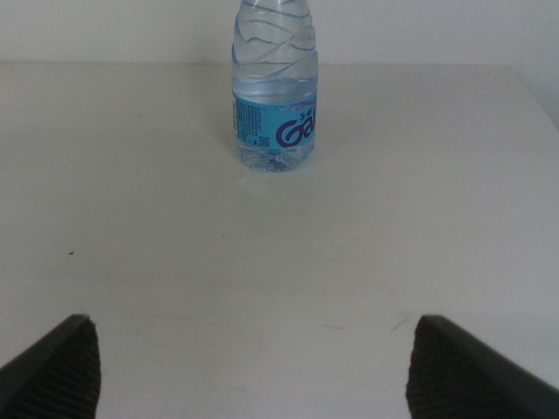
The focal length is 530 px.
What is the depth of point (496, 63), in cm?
59.0
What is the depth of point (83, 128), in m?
0.506
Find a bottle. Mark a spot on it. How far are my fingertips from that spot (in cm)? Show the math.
Where the fingertips would meet: pixel (257, 348), depth ≈ 11.9 cm
Bottle: pixel (276, 58), depth ≈ 38.0 cm
Ahead = object depth - fingertip depth = 38.0 - 11.9 = 26.1 cm
Right of the fingertips ≈ 2.8 cm
Down from the fingertips ≈ -13.9 cm
Distance = √(ahead² + right² + down²) = √(26.1² + 2.8² + (-13.9)²) = 29.7 cm
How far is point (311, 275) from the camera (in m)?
0.330
